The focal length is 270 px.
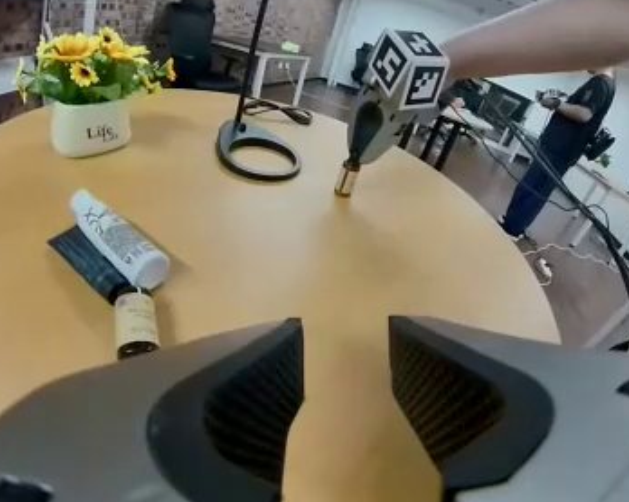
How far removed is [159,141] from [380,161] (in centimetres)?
46.7

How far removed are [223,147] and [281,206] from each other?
0.16 metres

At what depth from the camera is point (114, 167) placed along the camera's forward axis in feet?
1.11

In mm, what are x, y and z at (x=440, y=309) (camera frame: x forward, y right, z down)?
(306, 144, 74)

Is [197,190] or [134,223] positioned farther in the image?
[197,190]

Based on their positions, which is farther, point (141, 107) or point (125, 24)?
point (125, 24)

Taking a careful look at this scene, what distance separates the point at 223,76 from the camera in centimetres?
201.1

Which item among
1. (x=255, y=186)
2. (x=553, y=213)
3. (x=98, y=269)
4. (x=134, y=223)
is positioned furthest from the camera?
(x=553, y=213)

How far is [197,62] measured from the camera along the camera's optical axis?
185.6 cm

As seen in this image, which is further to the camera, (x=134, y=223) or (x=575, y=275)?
(x=575, y=275)

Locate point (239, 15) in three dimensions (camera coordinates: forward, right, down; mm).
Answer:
(2398, -976, -2700)

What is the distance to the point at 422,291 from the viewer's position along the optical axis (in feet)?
1.06

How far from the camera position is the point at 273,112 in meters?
0.68

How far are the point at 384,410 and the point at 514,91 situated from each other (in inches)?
232.57

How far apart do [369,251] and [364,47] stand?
19.705 ft

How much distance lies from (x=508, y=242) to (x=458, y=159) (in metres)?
3.81

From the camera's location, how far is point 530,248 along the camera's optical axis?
2159mm

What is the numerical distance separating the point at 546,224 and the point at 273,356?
377.1 cm

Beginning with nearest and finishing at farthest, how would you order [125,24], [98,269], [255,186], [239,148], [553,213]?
[98,269] → [255,186] → [239,148] → [125,24] → [553,213]

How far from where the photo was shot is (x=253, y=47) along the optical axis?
394 mm

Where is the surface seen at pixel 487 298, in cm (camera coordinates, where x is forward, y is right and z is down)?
(33.4, 22.7, 7.5)

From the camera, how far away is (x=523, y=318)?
0.32 meters

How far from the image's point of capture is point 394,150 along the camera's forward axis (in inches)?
27.26
